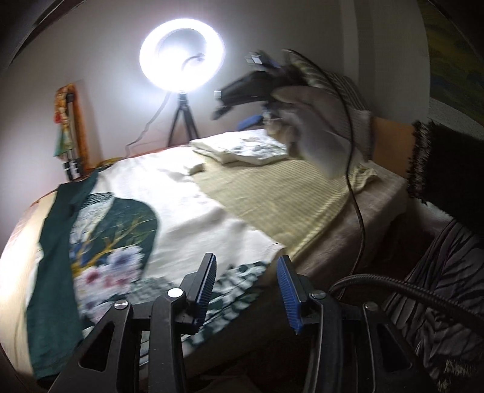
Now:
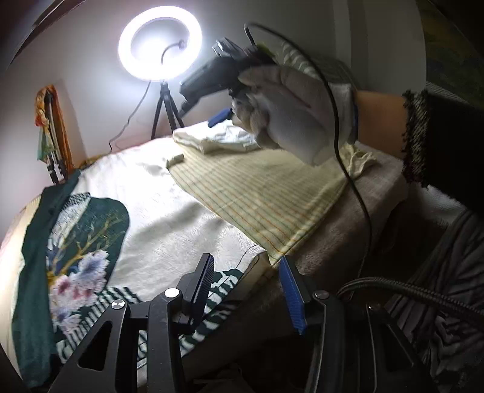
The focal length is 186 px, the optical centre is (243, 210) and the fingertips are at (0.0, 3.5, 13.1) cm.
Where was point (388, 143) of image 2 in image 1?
[396, 164]
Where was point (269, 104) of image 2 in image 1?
[299, 122]
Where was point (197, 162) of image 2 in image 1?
[217, 172]
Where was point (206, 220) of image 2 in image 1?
[232, 223]
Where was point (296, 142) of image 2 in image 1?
[320, 158]
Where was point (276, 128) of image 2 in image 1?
[304, 144]
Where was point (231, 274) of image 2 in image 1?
[256, 266]
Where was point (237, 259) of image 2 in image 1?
[261, 254]
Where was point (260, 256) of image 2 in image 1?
[281, 252]
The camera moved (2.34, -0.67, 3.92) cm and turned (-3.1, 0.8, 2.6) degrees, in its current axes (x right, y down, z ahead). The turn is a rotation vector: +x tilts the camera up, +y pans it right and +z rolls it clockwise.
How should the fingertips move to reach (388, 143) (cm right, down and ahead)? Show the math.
Same point in image 1: (396, 164)
Lens distortion: too large to triangulate
Estimated depth: about 13.8 cm
Right of the camera: about 14.7 cm
Down from the camera: about -6.8 cm
Offset = (right, down, depth) - fingertips = (14.7, -6.8, 13.8) - (0.0, 3.5, 13.1) = (14.7, -10.3, 0.7) cm
Would the fingertips close on that exact spot? no
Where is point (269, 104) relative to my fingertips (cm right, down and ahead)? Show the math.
Same point in image 1: (299, 122)
Lens distortion: too large to triangulate
Estimated depth: about 17.5 cm
Right of the camera: about 2.8 cm
Down from the camera: about -11.3 cm
Offset = (right, down, depth) - fingertips = (2.8, -11.3, 17.5) - (0.0, 3.5, 13.1) = (2.8, -14.8, 4.4) cm
Would the fingertips close on that exact spot? no
